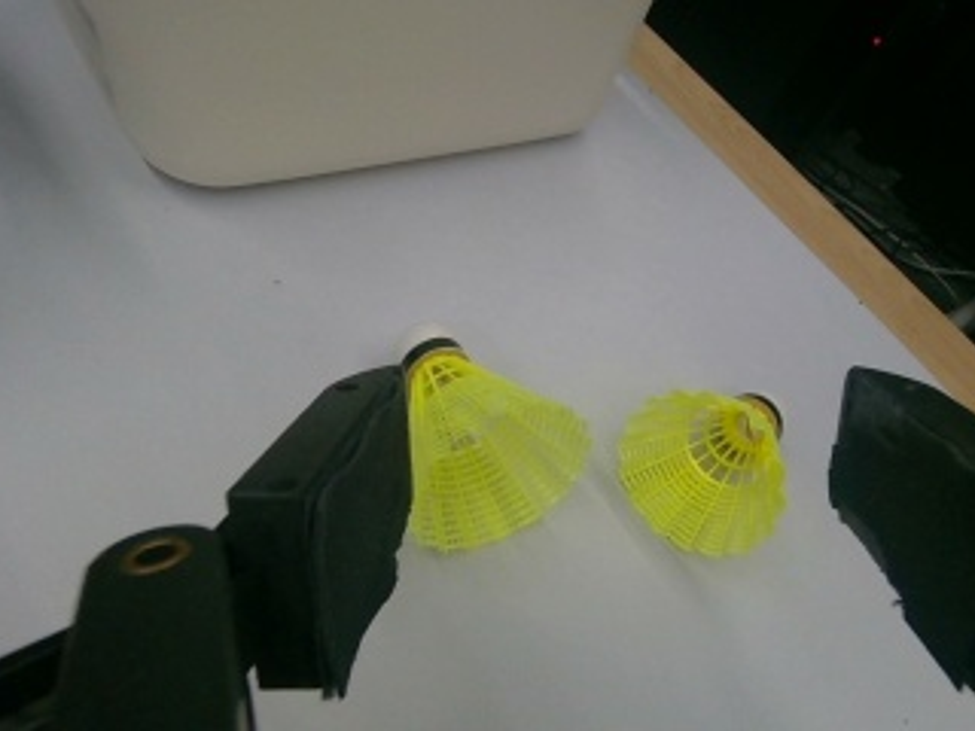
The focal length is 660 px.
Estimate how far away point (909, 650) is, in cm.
26.6
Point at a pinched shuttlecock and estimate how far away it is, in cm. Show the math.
Location: (702, 470)
Opposite edges: (620, 473), (784, 473)
Span in pixels = 784 - 620 = 164 px
Actual span ≈ 6.2 cm
Distance = focal length · actual span / span in pixels = 660 · 6.2 / 164 = 25.0 cm
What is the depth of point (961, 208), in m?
1.609
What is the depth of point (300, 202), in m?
0.288
